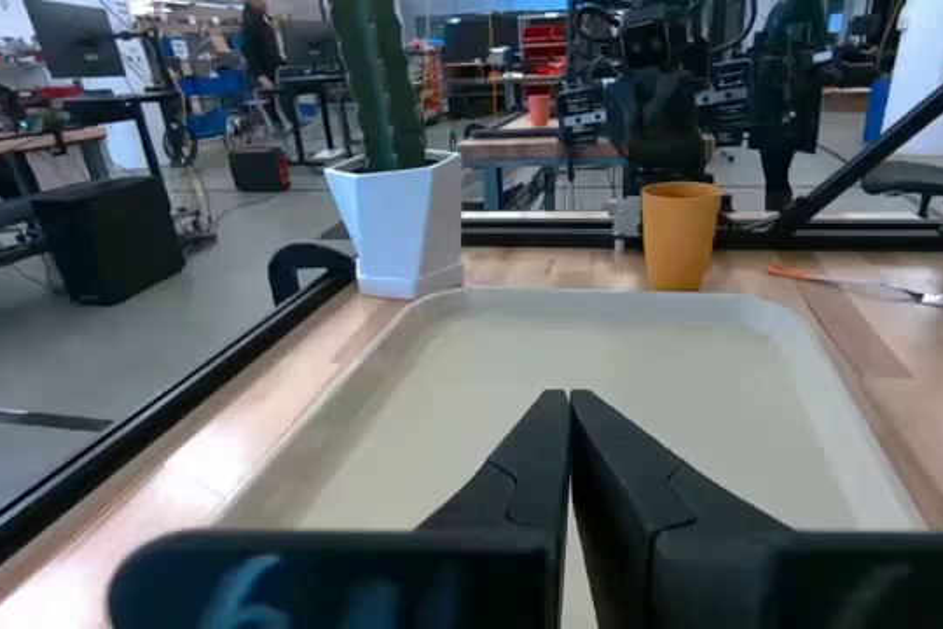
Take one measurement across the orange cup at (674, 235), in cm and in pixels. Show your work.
True span ≈ 7.0 cm
Endpoints: (643, 235), (713, 235)
Span in the image = 713 − 643 = 70 px
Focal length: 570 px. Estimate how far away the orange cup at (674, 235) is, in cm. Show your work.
Distance = focal length × true span ÷ span in the image = 570 × 7.0 ÷ 70 = 57.0 cm
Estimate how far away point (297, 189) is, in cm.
541.5
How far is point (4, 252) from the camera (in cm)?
299.9
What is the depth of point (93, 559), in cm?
30.5
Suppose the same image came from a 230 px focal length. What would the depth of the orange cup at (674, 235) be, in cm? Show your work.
Distance = focal length × true span ÷ span in the image = 230 × 7.0 ÷ 70 = 23.0 cm
